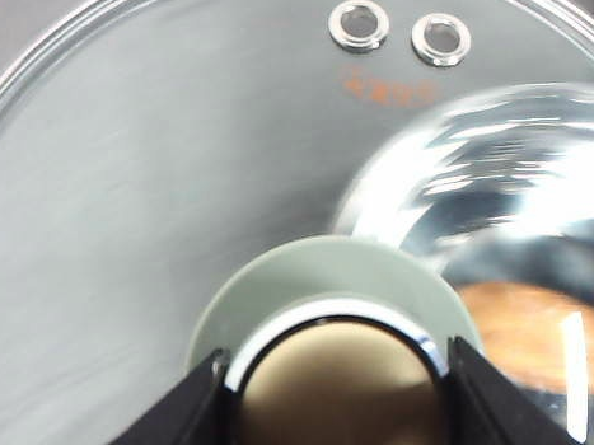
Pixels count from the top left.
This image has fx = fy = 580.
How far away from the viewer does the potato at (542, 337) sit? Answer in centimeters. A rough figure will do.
34
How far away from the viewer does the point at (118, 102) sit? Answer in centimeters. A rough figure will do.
46
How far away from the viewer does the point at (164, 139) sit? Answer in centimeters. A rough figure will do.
45
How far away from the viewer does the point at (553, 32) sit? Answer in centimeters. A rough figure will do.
22
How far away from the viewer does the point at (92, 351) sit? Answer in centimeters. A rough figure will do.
42
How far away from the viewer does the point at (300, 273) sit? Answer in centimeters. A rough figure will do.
12
